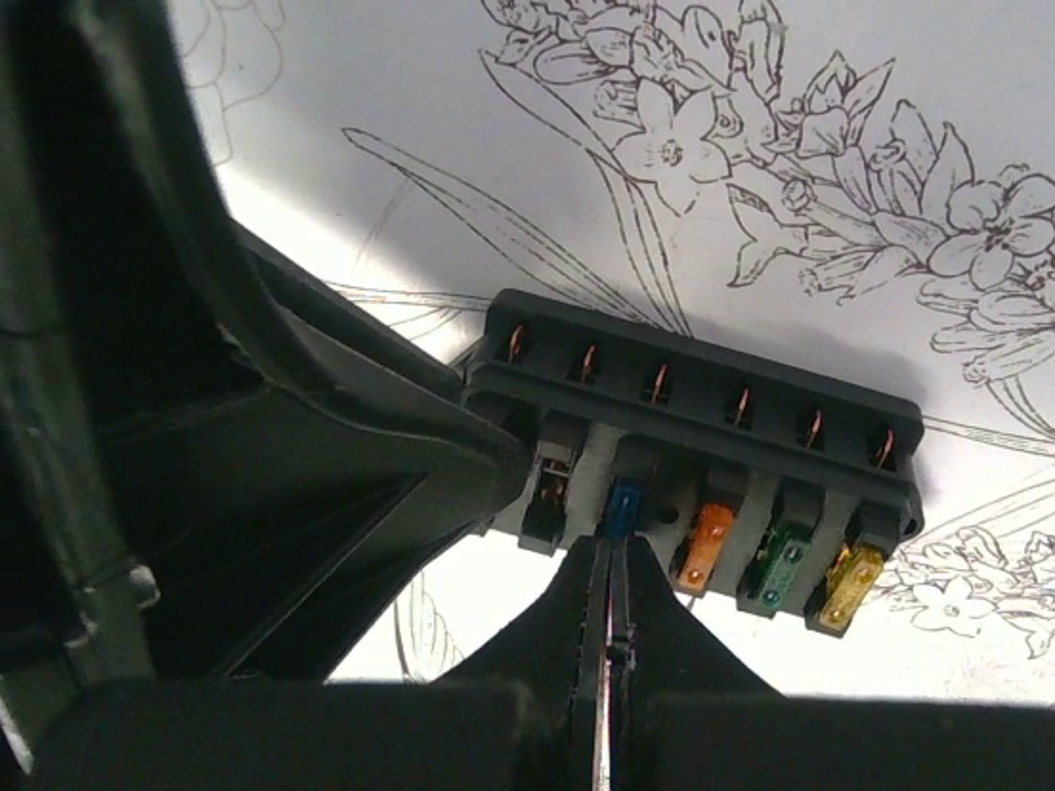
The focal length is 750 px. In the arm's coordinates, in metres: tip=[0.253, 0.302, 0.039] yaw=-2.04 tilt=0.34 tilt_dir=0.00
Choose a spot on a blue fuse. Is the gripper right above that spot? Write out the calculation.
Blue fuse: at (622, 505)
Where the gripper would land: (599, 520)
Error right in the image: about 0.006 m
Error up in the image: about 0.009 m
Image right, in the arm's axes = (cos(yaw), sin(yaw)) = (cos(-2.04), sin(-2.04)) = (-0.452, -0.892)
Image up, in the arm's axes = (-sin(yaw), cos(yaw)) = (0.892, -0.452)
Move = error right * image right + error up * image up = 0.006 * (-0.452, -0.892) + 0.009 * (0.892, -0.452) = (0.005, -0.009) m
New position = tip + move = (0.253, 0.302) + (0.005, -0.009) = (0.258, 0.293) m
Length of the move = sqrt(0.005^2 + (-0.009)^2) = 0.010 m
Lined up (within 0.02 m)? 0.010 < 0.02, so yes
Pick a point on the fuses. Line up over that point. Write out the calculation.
Fuses: at (706, 545)
Where the gripper would land: (599, 520)
Error right in the image: about 0.023 m
Error up in the image: about 0.004 m
Image right, in the arm's axes = (cos(yaw), sin(yaw)) = (cos(-2.04), sin(-2.04)) = (-0.452, -0.892)
Image up, in the arm's axes = (-sin(yaw), cos(yaw)) = (0.892, -0.452)
Move = error right * image right + error up * image up = 0.023 * (-0.452, -0.892) + 0.004 * (0.892, -0.452) = (-0.007, -0.022) m
New position = tip + move = (0.253, 0.302) + (-0.007, -0.022) = (0.246, 0.280) m
Length of the move = sqrt((-0.007)^2 + (-0.022)^2) = 0.023 m
Lined up to begin with (within 0.02 m)? 0.023 >= 0.02, so no
